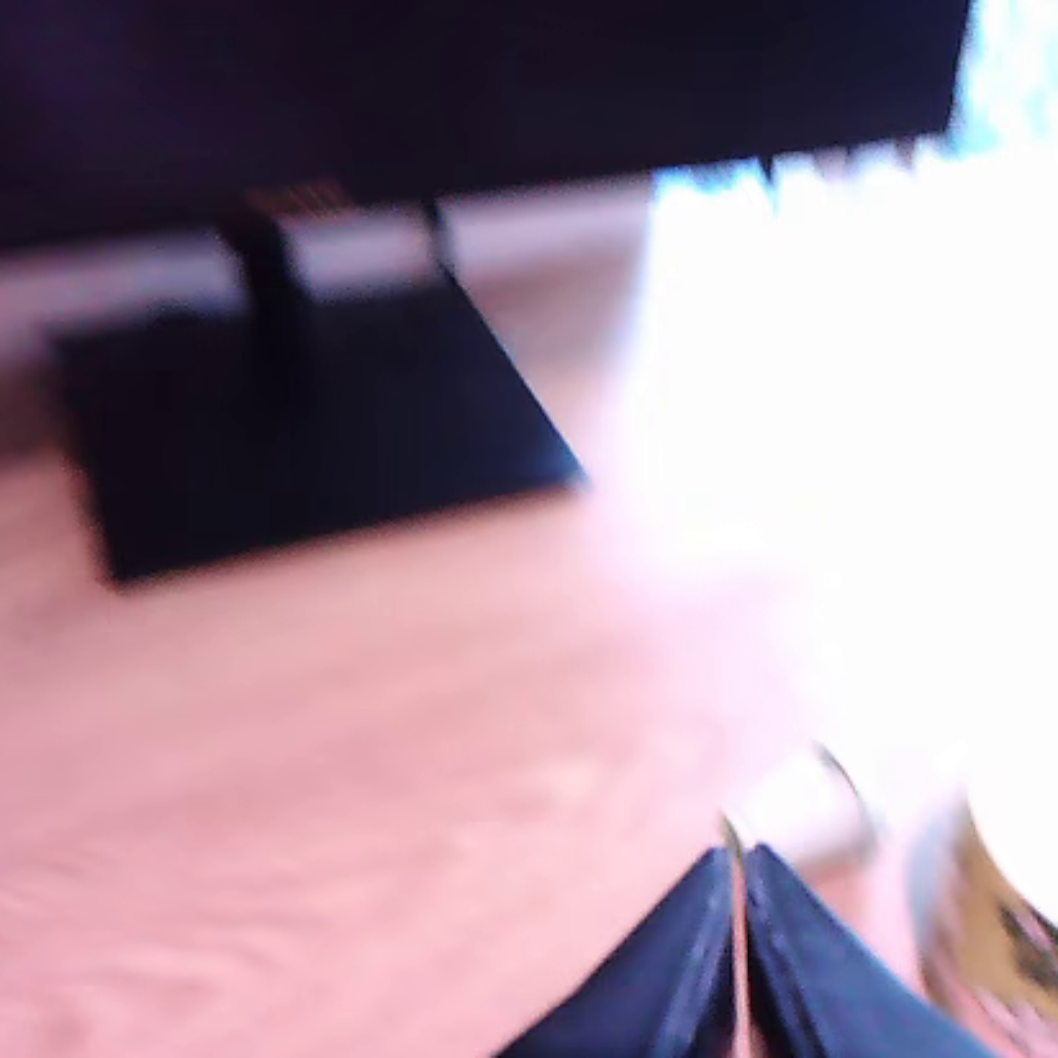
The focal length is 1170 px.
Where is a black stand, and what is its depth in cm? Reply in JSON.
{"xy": [288, 422], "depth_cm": 46.2}
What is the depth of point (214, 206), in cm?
36.1
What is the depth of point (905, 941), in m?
0.331
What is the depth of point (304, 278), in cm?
54.5
